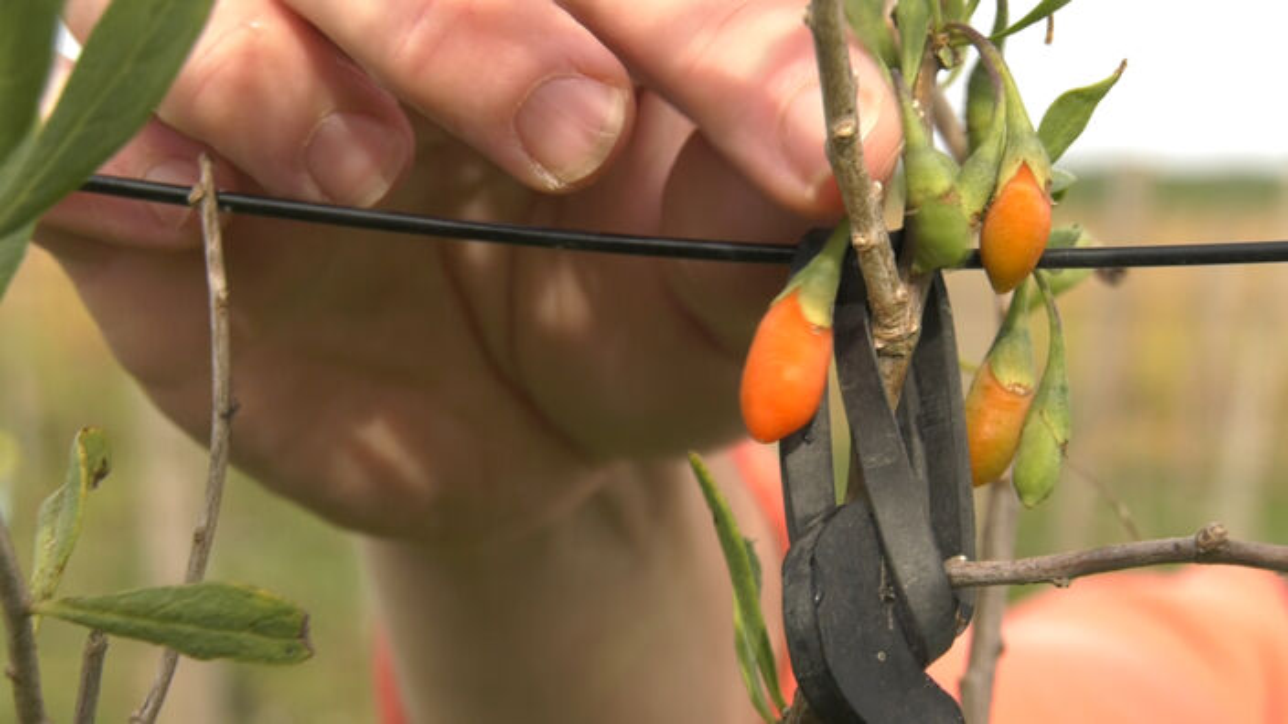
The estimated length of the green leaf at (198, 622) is 28 millimetres.
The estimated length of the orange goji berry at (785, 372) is 17 millimetres.
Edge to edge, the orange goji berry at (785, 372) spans 9 millimetres.
